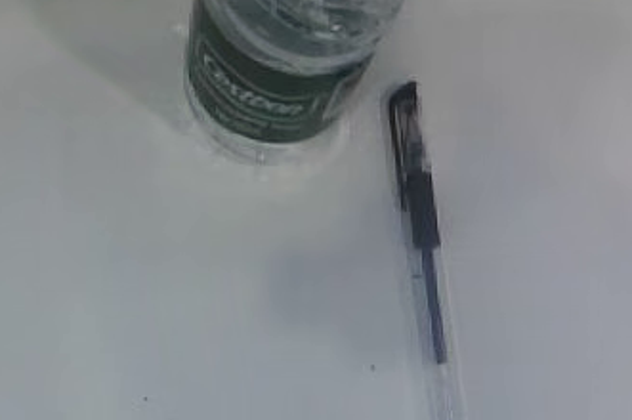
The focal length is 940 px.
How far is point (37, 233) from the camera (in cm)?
33.3
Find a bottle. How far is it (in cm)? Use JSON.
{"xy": [287, 12], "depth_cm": 26.3}
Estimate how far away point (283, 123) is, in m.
0.316
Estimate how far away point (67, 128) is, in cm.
34.3
